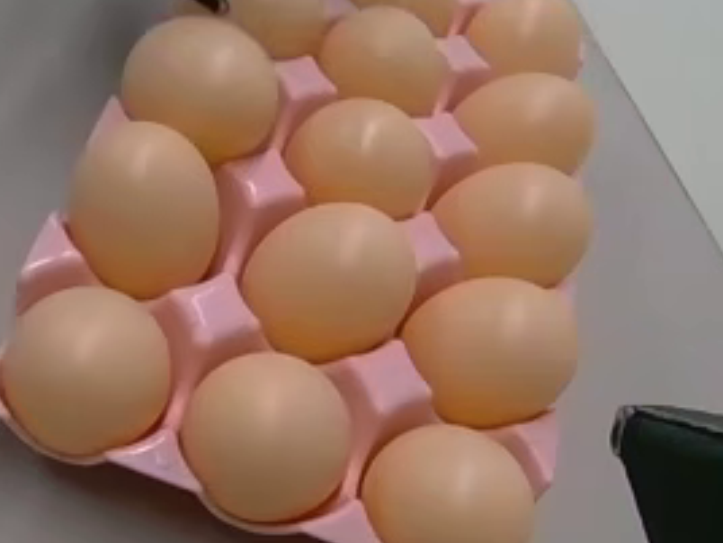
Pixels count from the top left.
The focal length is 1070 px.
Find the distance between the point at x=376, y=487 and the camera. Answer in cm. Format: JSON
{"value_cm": 24.0}
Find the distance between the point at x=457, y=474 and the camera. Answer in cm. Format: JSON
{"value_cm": 23.7}
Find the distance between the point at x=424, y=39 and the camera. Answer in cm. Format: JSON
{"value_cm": 33.5}
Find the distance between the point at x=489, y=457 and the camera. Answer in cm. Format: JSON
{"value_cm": 24.3}
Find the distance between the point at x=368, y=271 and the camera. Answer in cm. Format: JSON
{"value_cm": 26.2}
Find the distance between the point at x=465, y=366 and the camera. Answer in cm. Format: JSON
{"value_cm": 26.7}
